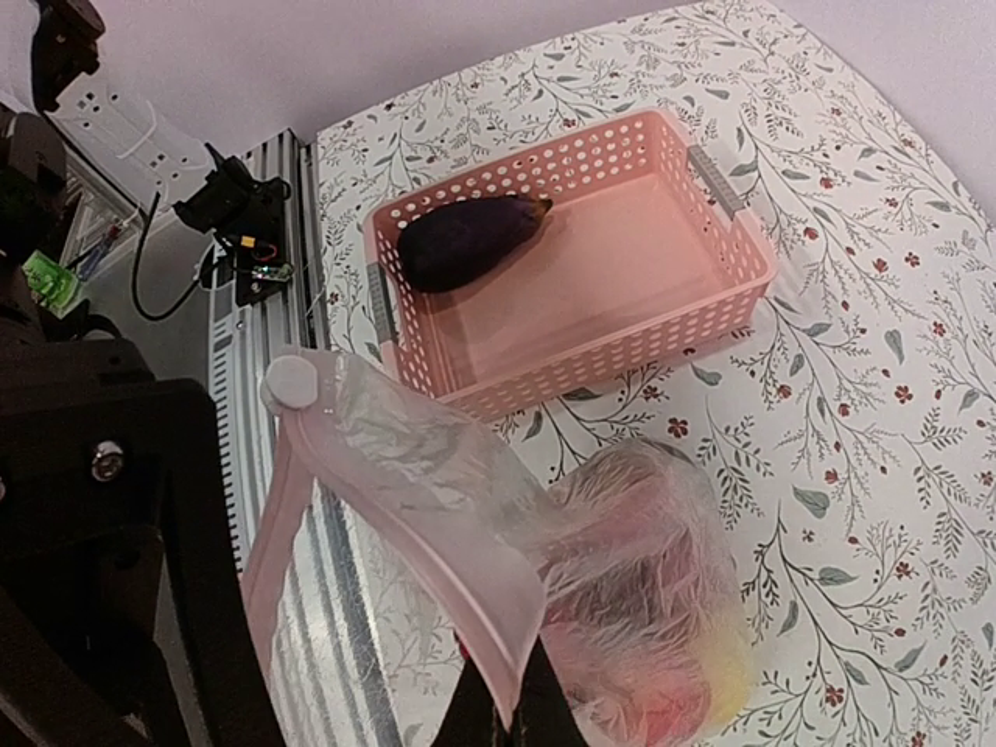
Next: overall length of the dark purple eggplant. 14.8 centimeters.
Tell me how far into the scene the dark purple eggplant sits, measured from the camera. 43.9 centimeters.
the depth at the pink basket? 37.6 centimeters.
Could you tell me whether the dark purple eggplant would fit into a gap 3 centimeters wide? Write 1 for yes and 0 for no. 0
